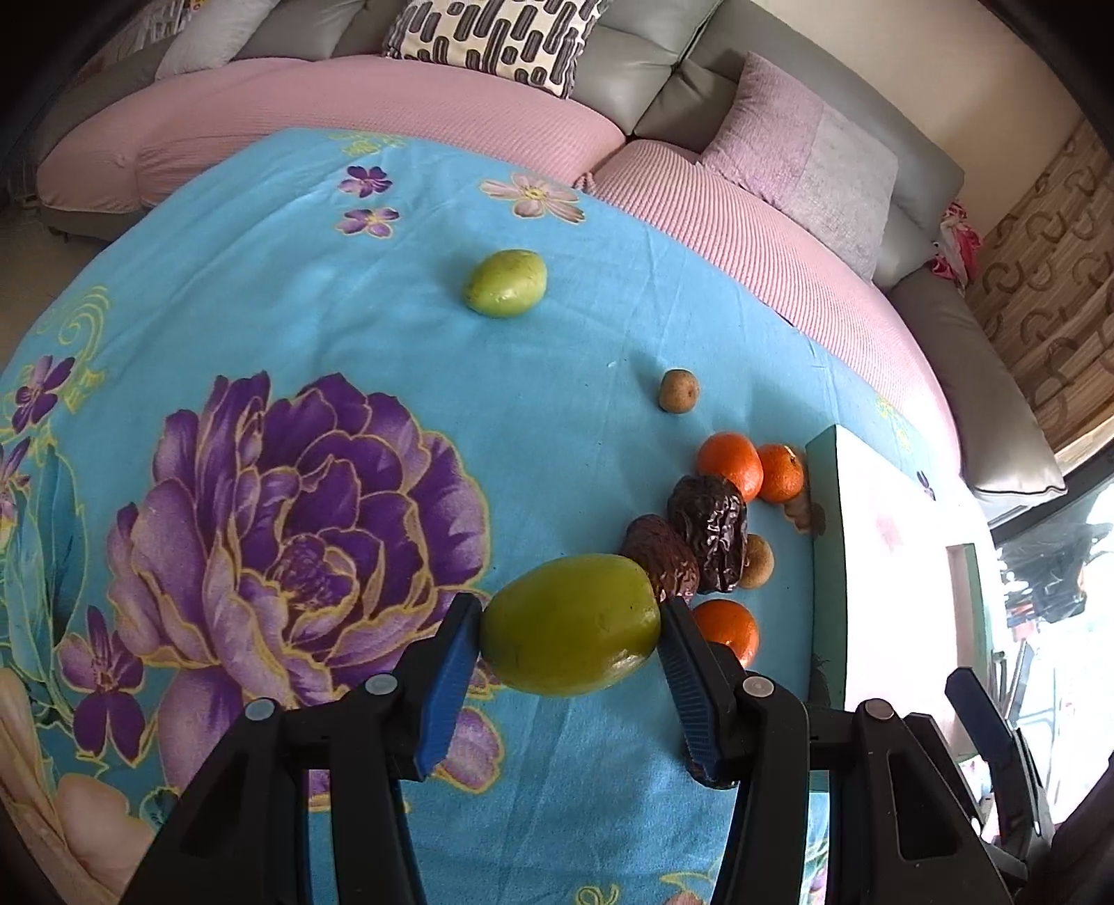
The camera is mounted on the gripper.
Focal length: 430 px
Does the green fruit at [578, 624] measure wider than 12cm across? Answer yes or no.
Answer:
No
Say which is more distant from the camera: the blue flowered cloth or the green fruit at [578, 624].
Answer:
blue flowered cloth
